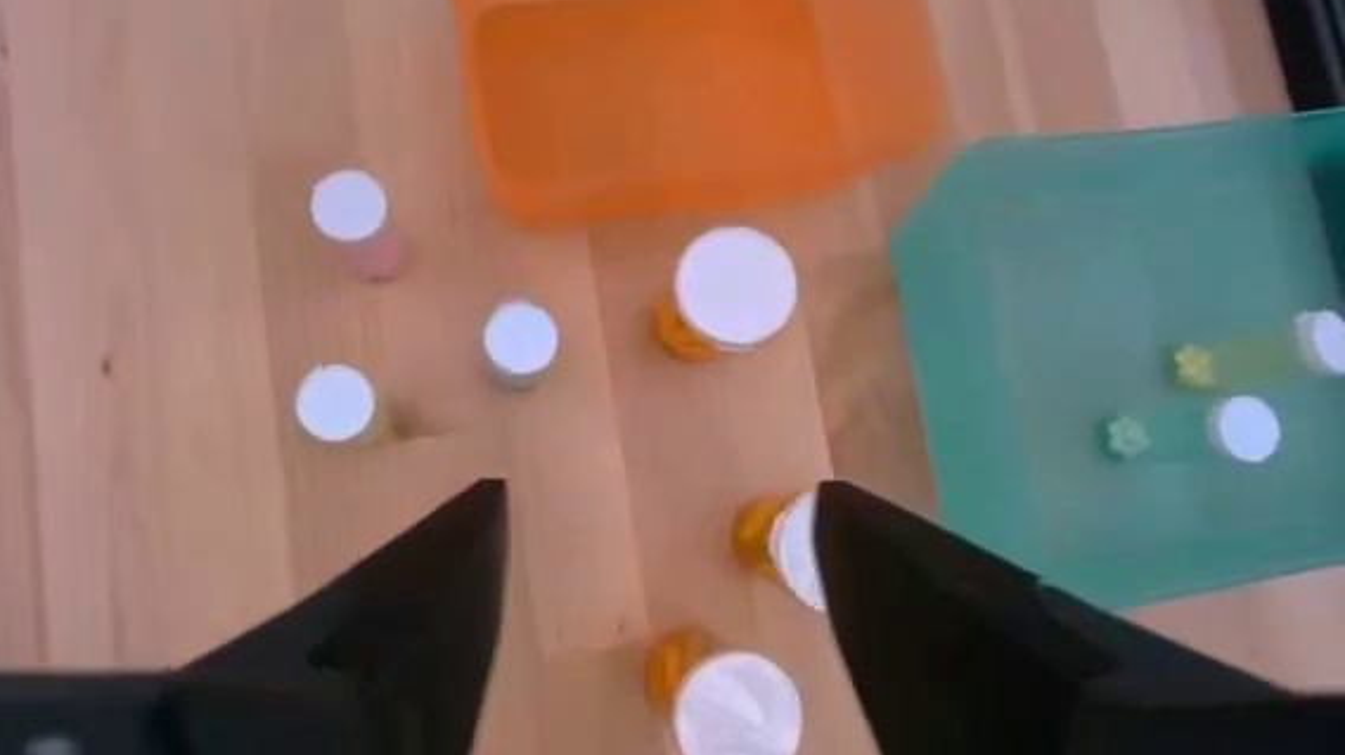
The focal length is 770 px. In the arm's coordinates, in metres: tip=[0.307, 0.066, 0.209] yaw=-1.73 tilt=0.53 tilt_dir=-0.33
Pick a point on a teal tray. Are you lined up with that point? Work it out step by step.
Teal tray: pixel (1083, 351)
Spot straight below the gripper: (564, 516)
Offset right in the image ~ 0.246 m
Offset up in the image ~ 0.076 m
Image right, in the arm's axes = (cos(yaw), sin(yaw)) = (cos(-1.73), sin(-1.73)) = (-0.159, -0.987)
Image up, in the arm's axes = (-sin(yaw), cos(yaw)) = (0.987, -0.159)
Move = offset right * image right + offset up * image up = 0.246 * (-0.159, -0.987) + 0.076 * (0.987, -0.159) = (0.036, -0.255) m
Target = tip + move = (0.307, 0.066) + (0.036, -0.255) = (0.343, -0.189) m
Distance to move = sqrt(0.036**2 + (-0.255)**2) = 0.258 m
Lined up (within 0.02 m)? 0.258 >= 0.02, so no
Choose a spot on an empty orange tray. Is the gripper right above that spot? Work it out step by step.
Empty orange tray: pixel (694, 86)
Spot straight below the gripper: (564, 516)
Offset right in the image ~ 0.061 m
Offset up in the image ~ 0.198 m
Image right, in the arm's axes = (cos(yaw), sin(yaw)) = (cos(-1.73), sin(-1.73)) = (-0.159, -0.987)
Image up, in the arm's axes = (-sin(yaw), cos(yaw)) = (0.987, -0.159)
Move = offset right * image right + offset up * image up = 0.061 * (-0.159, -0.987) + 0.198 * (0.987, -0.159) = (0.186, -0.092) m
Target = tip + move = (0.307, 0.066) + (0.186, -0.092) = (0.493, -0.026) m
Distance to move = sqrt(0.186**2 + (-0.092)**2) = 0.208 m
Lined up (within 0.02 m)? 0.208 >= 0.02, so no
